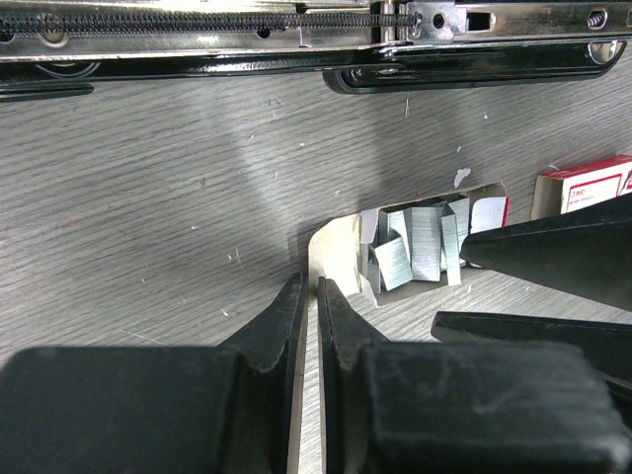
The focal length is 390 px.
Q: Give the along-axis distance from the fingertip plane to the red-and-white box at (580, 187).
(A) 18 mm
(B) 59 mm
(C) 32 mm
(D) 108 mm
A: B
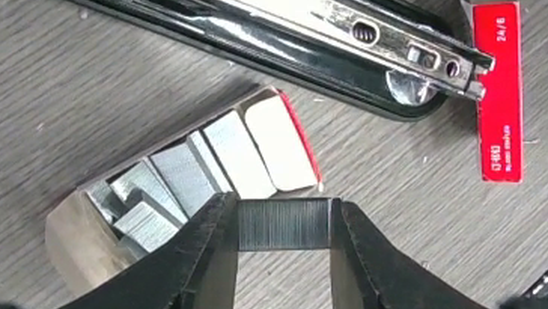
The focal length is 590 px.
Q: Give the along-axis distance from the fingertip plane to the red-and-white box at (491, 2).
(A) 75 mm
(B) 38 mm
A: A
